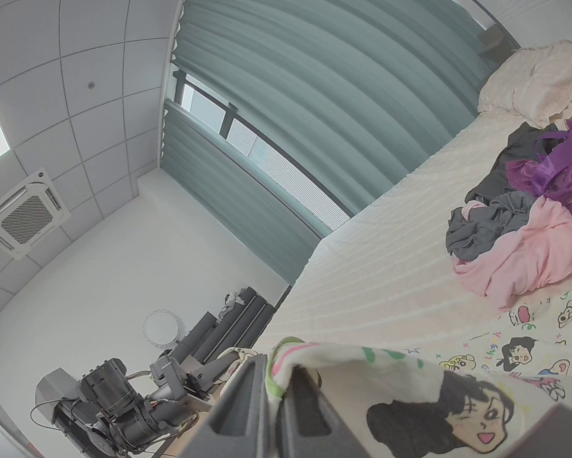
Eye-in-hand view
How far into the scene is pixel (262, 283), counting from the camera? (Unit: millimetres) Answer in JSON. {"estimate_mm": 2914}
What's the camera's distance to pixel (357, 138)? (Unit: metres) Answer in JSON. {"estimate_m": 1.512}
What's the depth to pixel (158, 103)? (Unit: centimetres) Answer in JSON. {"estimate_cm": 210.2}
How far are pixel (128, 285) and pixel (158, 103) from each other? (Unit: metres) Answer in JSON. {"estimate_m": 2.436}
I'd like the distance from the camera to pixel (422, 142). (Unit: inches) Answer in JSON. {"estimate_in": 50.5}
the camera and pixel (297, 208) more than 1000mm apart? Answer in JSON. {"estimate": true}
